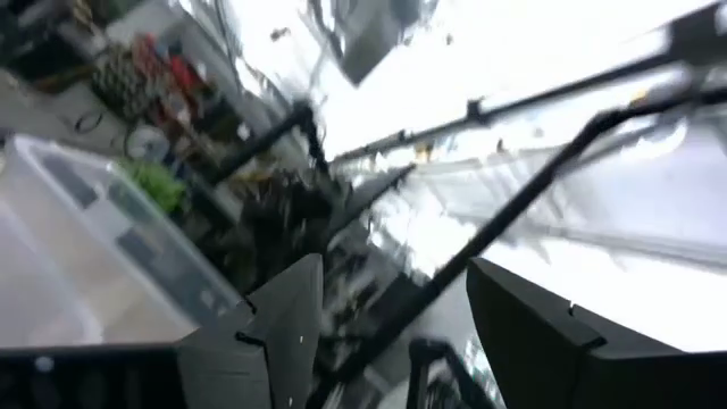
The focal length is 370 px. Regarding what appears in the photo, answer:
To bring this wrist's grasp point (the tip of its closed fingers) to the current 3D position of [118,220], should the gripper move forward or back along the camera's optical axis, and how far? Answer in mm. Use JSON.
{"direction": "forward", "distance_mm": 241}

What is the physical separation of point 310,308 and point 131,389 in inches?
2.03

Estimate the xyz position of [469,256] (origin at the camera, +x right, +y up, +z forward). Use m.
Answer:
(0.224, -0.107, 0.802)

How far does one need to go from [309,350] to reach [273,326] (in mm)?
28

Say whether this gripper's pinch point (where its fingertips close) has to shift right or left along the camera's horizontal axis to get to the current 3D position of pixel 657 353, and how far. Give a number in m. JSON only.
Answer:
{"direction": "right", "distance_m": 0.031}

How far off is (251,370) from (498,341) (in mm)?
60

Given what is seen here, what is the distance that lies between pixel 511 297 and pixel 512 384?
0.78 inches

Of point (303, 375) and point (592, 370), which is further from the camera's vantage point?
point (303, 375)

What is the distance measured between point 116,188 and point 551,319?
1.321ft

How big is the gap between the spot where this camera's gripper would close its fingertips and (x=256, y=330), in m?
0.055

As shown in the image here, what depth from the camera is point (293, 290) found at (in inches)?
3.15

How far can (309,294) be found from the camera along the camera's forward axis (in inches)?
3.33

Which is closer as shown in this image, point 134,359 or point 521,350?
point 134,359

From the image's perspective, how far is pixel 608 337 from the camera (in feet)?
0.205

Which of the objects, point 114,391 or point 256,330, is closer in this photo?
point 114,391

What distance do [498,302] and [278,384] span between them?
0.173 feet

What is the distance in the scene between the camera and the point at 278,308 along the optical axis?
71 millimetres

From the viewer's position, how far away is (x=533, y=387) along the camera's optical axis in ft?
0.243

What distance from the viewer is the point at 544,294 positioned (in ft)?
0.266

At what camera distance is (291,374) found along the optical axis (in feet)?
0.242

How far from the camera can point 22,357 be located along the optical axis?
3.5 cm

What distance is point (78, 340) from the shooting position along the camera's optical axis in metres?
0.201

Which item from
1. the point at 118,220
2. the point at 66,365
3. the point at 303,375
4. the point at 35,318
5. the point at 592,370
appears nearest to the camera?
the point at 66,365

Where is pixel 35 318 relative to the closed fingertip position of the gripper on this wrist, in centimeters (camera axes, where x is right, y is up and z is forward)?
(-20.0, -4.5, 9.9)

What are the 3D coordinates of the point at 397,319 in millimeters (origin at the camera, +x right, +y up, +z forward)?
(63, -233, 761)

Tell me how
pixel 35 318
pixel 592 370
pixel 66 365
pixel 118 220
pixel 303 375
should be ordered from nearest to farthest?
1. pixel 66 365
2. pixel 592 370
3. pixel 303 375
4. pixel 35 318
5. pixel 118 220

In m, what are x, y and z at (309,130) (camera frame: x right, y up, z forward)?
(-0.157, 0.211, 1.007)
